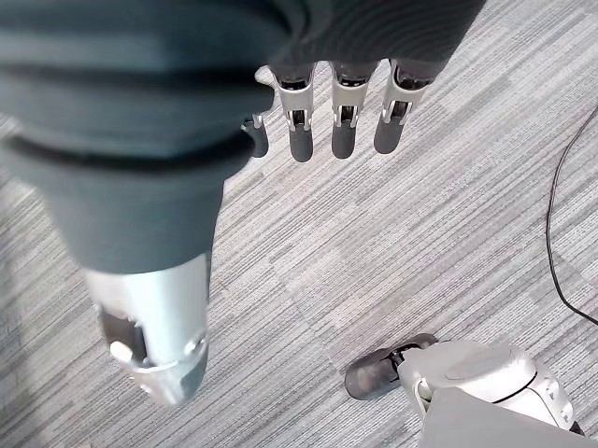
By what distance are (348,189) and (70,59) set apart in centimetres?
57.7

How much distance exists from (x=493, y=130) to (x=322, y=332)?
0.506m

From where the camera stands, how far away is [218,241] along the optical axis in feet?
2.069

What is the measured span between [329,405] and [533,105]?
2.236ft

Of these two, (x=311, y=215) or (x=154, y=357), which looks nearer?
(x=154, y=357)

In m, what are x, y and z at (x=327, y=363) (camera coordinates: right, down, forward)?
(0.079, 0.232, 0.546)

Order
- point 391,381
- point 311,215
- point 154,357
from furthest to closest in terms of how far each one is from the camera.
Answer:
point 311,215 → point 391,381 → point 154,357

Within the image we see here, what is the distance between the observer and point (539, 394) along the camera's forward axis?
241 millimetres

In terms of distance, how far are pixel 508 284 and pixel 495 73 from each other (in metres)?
0.419

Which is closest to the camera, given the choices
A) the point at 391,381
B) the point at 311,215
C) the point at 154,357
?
the point at 154,357

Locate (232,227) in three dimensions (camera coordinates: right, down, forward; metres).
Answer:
(-0.113, -0.024, 0.629)

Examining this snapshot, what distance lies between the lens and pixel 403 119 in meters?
0.152

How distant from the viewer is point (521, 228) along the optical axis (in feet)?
1.713

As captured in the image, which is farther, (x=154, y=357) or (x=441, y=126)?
(x=441, y=126)

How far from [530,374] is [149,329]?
1.026 feet

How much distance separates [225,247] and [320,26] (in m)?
0.577

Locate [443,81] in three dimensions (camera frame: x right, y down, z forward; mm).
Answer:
(325, -322, 608)

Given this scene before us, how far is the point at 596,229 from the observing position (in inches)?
19.64

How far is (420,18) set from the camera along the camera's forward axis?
2.61 inches

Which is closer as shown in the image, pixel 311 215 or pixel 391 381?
pixel 391 381

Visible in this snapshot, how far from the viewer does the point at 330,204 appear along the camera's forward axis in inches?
23.43

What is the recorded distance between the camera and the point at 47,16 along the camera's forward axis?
0.043 m

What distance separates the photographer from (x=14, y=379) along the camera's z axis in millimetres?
643
